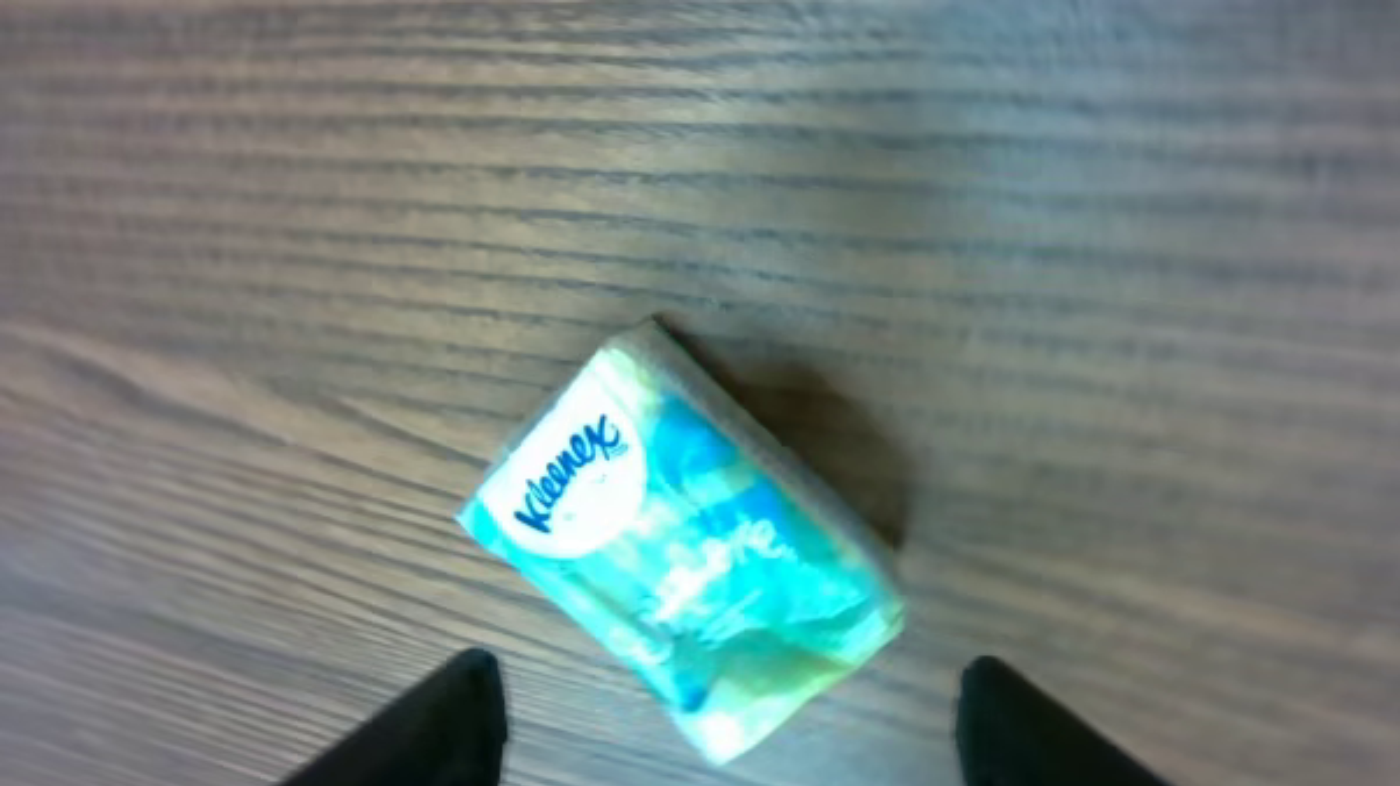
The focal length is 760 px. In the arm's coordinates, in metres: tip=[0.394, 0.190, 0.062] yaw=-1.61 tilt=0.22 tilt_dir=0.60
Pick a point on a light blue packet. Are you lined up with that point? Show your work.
Light blue packet: pixel (647, 508)
Going straight down, the gripper lands at: (766, 559)
Gap right in the image ~ -0.021 m
Gap up in the image ~ 0.008 m
Image right, in the arm's axes = (cos(yaw), sin(yaw)) = (cos(-1.61), sin(-1.61)) = (-0.039, -0.999)
Image up, in the arm's axes = (-sin(yaw), cos(yaw)) = (0.999, -0.039)
Move = gap right * image right + gap up * image up = -0.021 * (-0.039, -0.999) + 0.008 * (0.999, -0.039) = (0.009, 0.021) m
Target = tip + move = (0.394, 0.190) + (0.009, 0.021) = (0.403, 0.211) m
Distance to move = sqrt(0.009**2 + 0.021**2) = 0.023 m
Lined up (within 0.02 m)? 0.023 >= 0.02, so no
